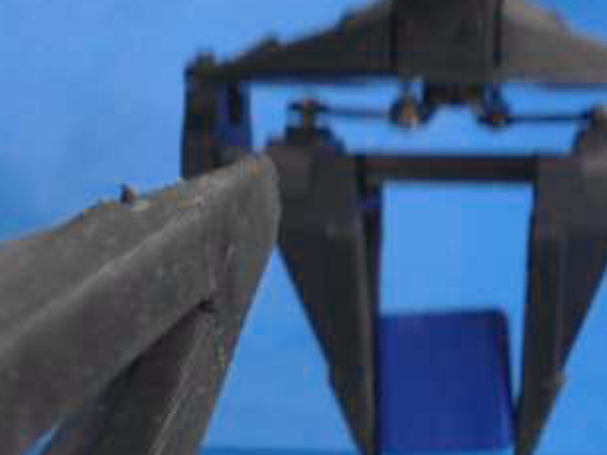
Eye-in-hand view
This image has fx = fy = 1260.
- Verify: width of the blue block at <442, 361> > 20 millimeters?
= yes
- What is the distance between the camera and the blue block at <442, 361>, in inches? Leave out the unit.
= 13.1
